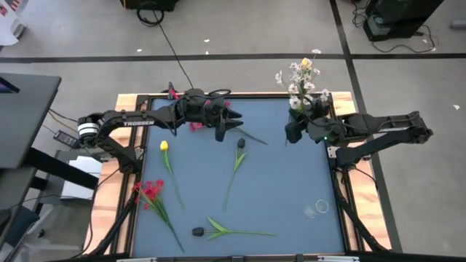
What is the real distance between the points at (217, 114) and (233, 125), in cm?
7.1
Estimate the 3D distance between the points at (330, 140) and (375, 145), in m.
0.309
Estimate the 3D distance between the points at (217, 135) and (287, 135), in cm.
22.5
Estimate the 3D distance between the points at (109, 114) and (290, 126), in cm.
54.3
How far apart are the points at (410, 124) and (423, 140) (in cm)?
11.0
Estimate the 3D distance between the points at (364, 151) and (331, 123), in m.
0.351
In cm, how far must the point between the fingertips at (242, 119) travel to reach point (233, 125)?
4.6
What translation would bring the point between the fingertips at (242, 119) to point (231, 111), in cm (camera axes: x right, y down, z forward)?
-4.0, -2.9, -0.3
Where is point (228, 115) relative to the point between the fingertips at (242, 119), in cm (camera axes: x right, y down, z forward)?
-4.8, -1.7, 0.9
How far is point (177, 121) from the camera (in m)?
0.751
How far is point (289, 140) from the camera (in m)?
0.743
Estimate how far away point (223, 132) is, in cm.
75.4
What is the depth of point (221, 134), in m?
0.758
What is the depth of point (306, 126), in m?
0.744
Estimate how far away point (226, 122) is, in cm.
78.3
